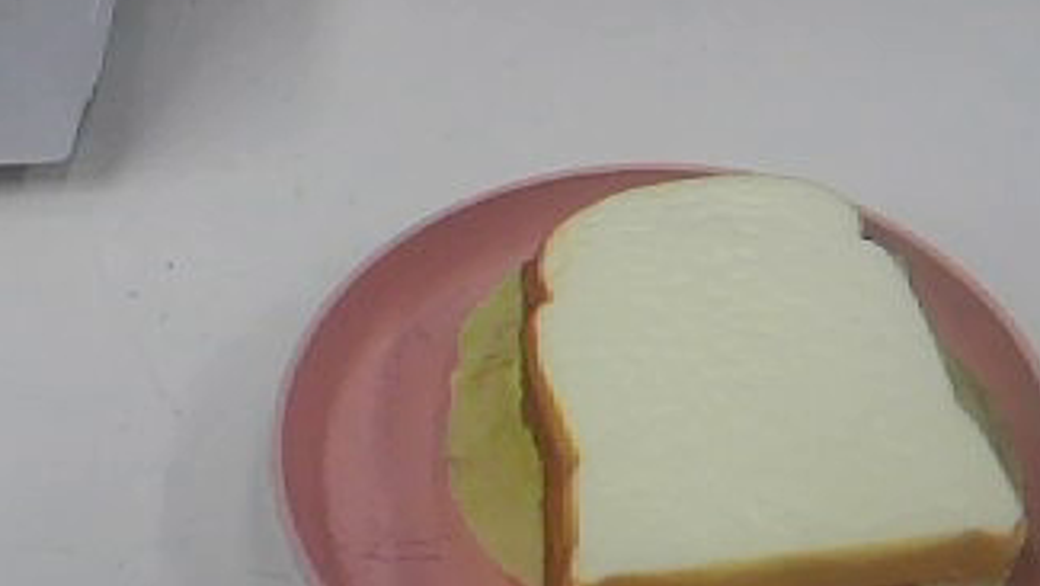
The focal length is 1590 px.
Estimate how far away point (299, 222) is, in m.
0.53
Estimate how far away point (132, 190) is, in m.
0.54
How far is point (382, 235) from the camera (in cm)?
52.1
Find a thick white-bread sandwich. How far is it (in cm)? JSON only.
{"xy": [753, 430], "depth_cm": 39.5}
